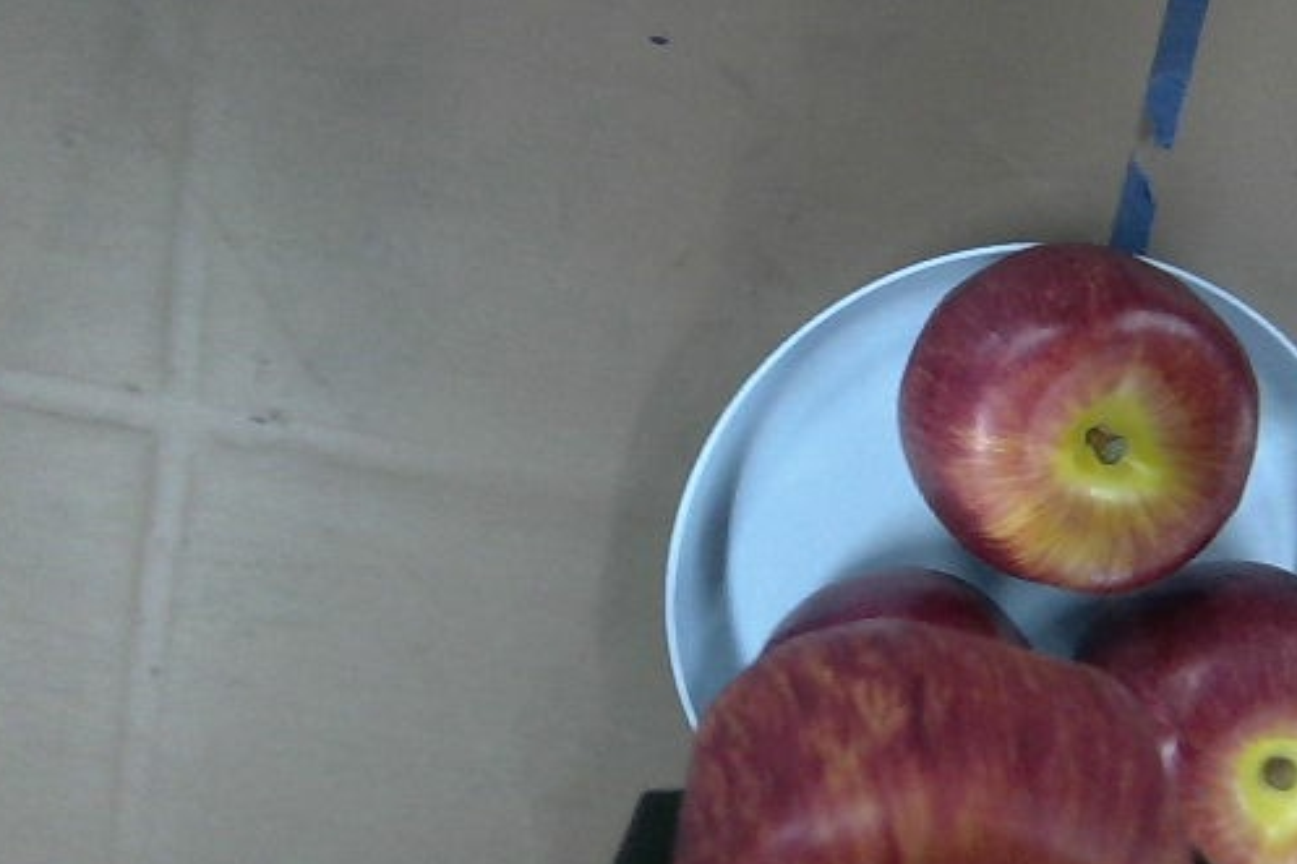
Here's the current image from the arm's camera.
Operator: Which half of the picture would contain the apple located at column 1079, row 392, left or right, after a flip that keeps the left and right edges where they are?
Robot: right
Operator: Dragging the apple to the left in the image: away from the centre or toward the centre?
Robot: toward the centre
